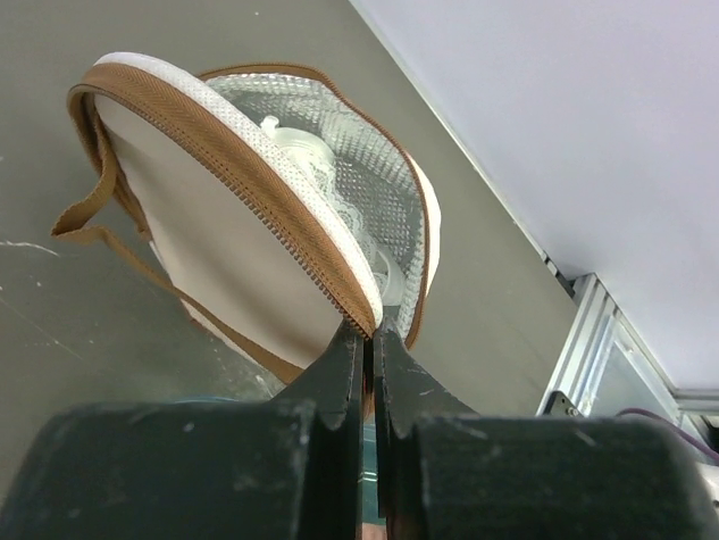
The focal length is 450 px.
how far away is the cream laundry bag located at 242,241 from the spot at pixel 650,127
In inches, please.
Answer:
~21.2in
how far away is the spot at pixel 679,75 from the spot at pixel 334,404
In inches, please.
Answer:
~21.8in
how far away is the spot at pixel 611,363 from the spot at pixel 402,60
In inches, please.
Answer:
~21.2in
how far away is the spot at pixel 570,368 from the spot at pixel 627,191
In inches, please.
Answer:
~9.9in
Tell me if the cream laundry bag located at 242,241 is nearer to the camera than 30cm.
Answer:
yes
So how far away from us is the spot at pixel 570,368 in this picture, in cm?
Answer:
~61.5cm
